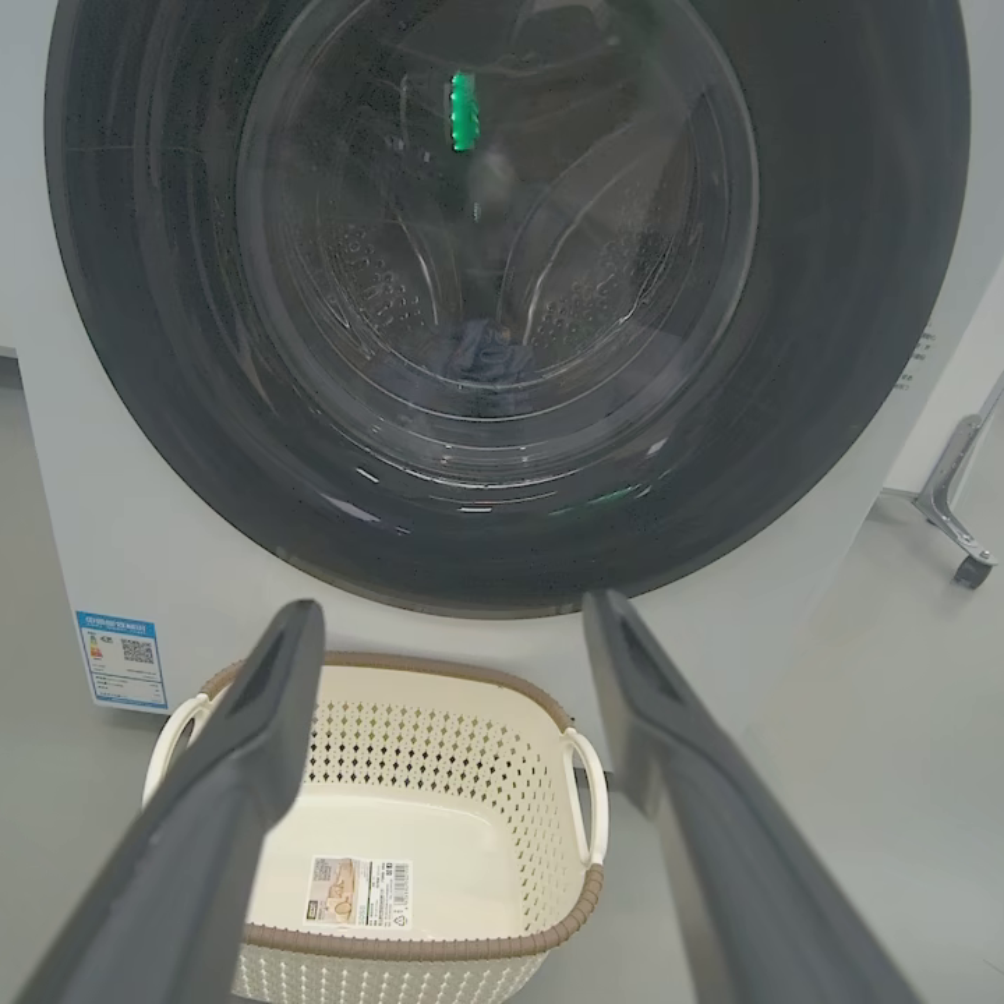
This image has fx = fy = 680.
To approach the blue label near (120, 657) from the side away from the paper label near (359, 891), do I come in from the left or right, in the camera view?
left
When handing tools across in bottom-to-top image order, which of the blue label near (120, 657) or the paper label near (359, 891) passes over first?
the paper label
If detections are sorted by top-left-origin y in ascending order, which comes first, the paper label near (359, 891) or the blue label near (120, 657)?
the blue label
If something were placed exactly halfway between the blue label near (120, 657) and the paper label near (359, 891), would it appear to the right of the blue label near (120, 657)?
yes
